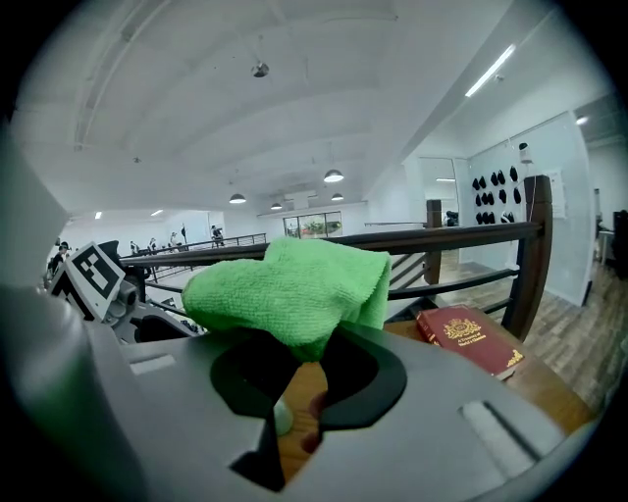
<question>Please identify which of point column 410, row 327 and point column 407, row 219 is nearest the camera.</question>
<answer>point column 410, row 327</answer>
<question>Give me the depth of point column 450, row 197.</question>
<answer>about 247.8 cm</answer>
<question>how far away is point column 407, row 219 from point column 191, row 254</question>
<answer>about 319.9 cm</answer>
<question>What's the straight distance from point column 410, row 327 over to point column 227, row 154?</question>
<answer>about 488.4 cm</answer>
